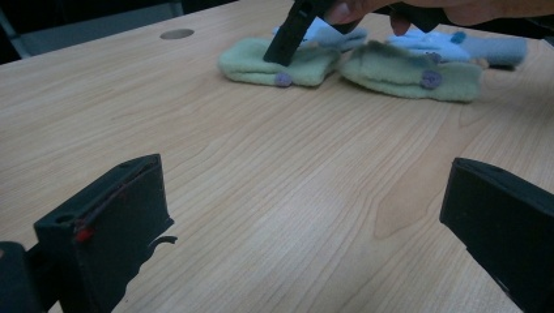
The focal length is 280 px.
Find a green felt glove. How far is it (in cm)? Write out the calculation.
Position in the image: (397, 73)
Opposite edges: (348, 60), (479, 90)
Size in the image = sqrt((479 - 348)**2 + (90 - 60)**2) = 134 px
Actual size ~ 11.0 cm
Distance from the camera = focal length * actual size / size in the image = 280 * 11.0 / 134 = 23.0 cm
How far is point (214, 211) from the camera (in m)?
0.160
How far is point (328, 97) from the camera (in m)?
0.255
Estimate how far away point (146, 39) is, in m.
0.408
